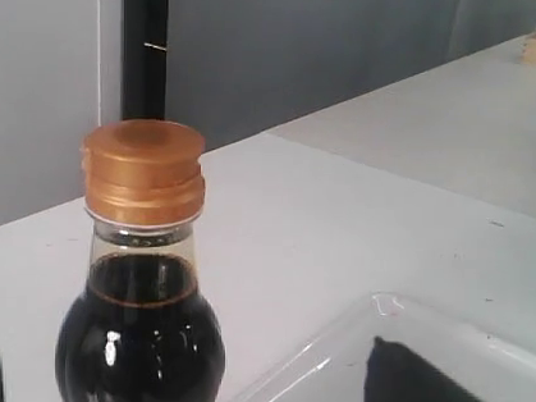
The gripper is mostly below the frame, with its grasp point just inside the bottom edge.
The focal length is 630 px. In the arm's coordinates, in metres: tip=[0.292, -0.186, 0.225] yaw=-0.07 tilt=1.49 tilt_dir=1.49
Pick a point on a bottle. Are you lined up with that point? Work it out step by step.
Bottle: at (143, 374)
Going straight down, the gripper lands: below the picture
Gap right in the picture: about -0.011 m
Gap up in the picture: about 0.080 m
Picture right, in the arm's axes = (cos(yaw), sin(yaw)) = (cos(-0.07), sin(-0.07)) = (0.998, -0.070)
Picture up, in the arm's axes = (-sin(yaw), cos(yaw)) = (0.070, 0.998)
Move = gap right * picture right + gap up * picture up = -0.011 * (0.998, -0.070) + 0.080 * (0.070, 0.998) = (-0.005, 0.081) m
Goal = tip + move = (0.292, -0.186) + (-0.005, 0.081) = (0.287, -0.105) m
Distance to move = sqrt((-0.005)^2 + 0.081^2) = 0.081 m
Lined up (within 0.02 m)? 0.081 >= 0.02, so no
